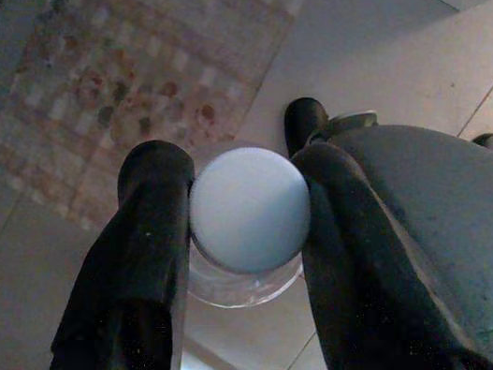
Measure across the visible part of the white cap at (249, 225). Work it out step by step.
Physical size ≈ 2.6 cm
Endpoints: (249, 148), (249, 273)
Size in pixels = 273 - 148 = 125 px
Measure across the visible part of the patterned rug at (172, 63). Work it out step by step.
Physical size ≈ 38.6 cm
Endpoints: (46, 5), (251, 100)
Size in pixels = √((251 - 46)² + (100 - 5)²) = 226 px
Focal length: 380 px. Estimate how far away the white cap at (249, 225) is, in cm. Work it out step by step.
Depth = focal length · physical size / size in pixels = 380 · 2.6 / 125 = 7.9 cm
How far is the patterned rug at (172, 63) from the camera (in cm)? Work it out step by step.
Depth = focal length · physical size / size in pixels = 380 · 38.6 / 226 = 64.9 cm
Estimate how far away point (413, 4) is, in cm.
57.9
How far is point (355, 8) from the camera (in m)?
0.589
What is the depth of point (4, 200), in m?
0.704
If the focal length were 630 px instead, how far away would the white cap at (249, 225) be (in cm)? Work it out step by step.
Depth = focal length · physical size / size in pixels = 630 · 2.6 / 125 = 13.1 cm
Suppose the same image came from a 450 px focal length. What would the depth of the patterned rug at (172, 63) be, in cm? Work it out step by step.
Depth = focal length · physical size / size in pixels = 450 · 38.6 / 226 = 76.9 cm
